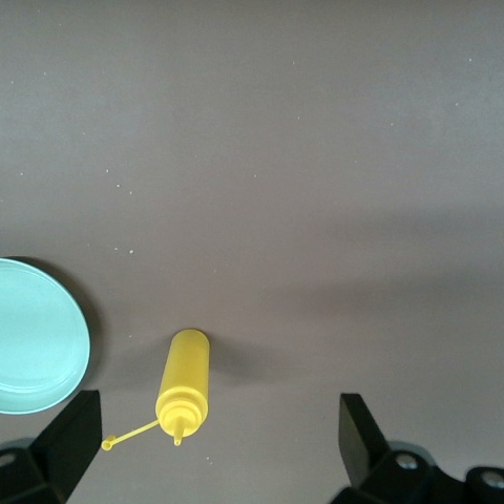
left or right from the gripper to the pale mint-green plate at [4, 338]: left
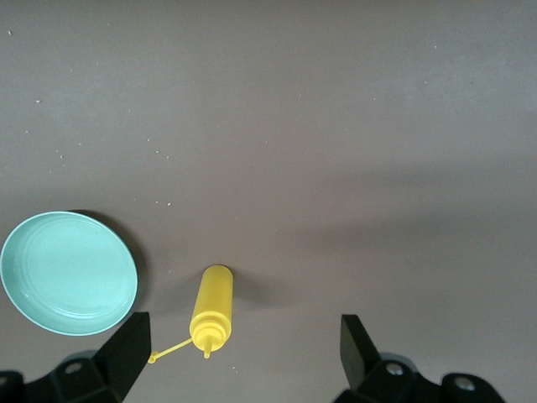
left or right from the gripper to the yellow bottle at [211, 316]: left
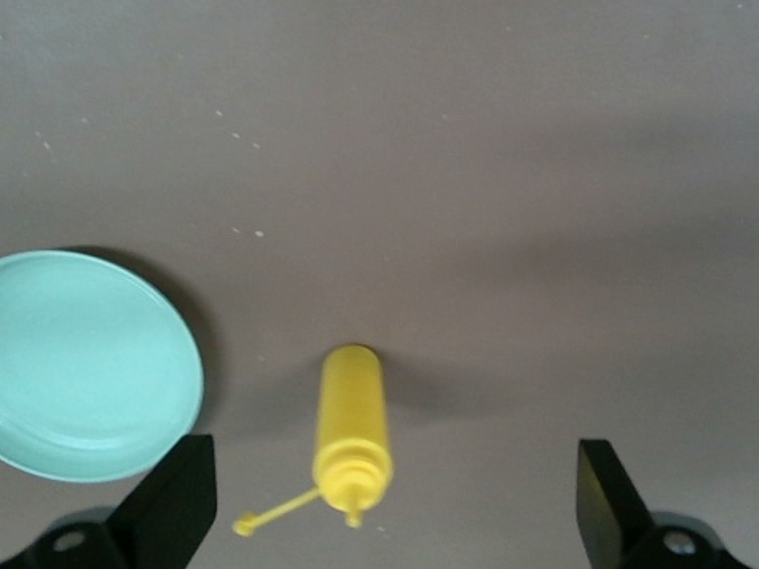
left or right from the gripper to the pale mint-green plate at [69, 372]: left
